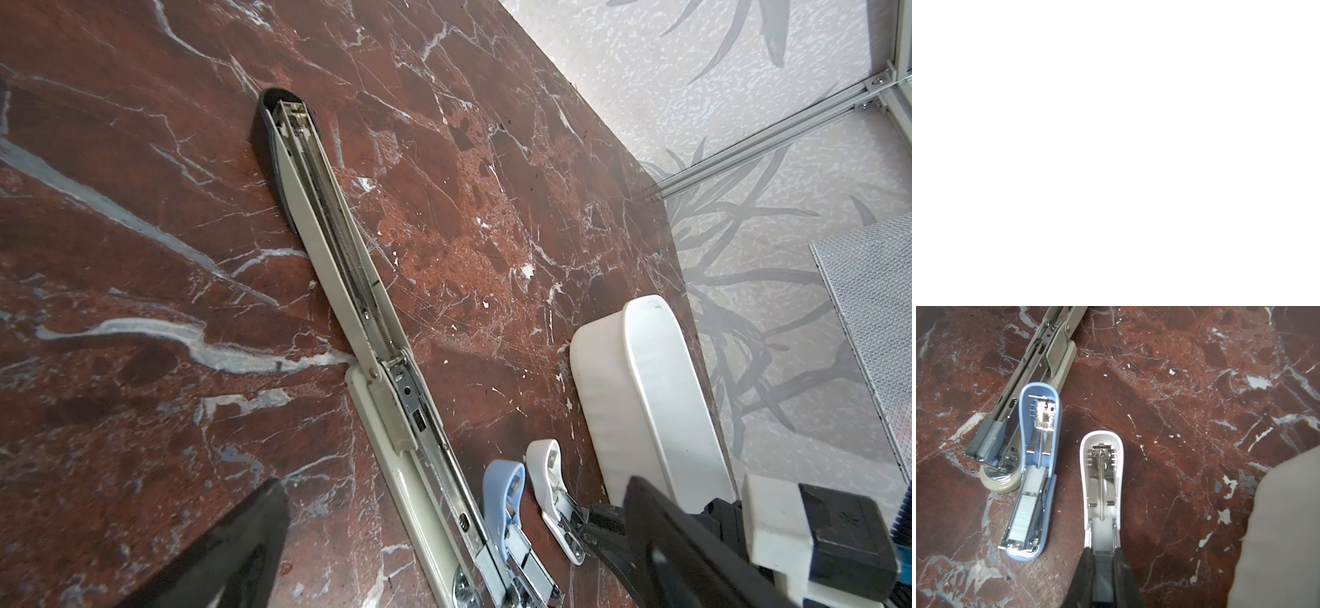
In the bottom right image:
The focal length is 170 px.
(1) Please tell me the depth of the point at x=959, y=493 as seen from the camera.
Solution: 4.9 inches.
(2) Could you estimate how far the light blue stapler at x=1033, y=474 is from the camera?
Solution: 4.6 inches.
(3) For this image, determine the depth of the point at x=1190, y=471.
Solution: 5.5 inches.
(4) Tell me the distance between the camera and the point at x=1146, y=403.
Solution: 6.3 inches.
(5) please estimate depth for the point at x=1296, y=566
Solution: 3.2 inches.
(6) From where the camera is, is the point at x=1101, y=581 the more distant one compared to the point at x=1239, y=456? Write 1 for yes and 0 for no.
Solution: 0
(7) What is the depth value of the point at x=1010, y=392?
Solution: 5.0 inches.
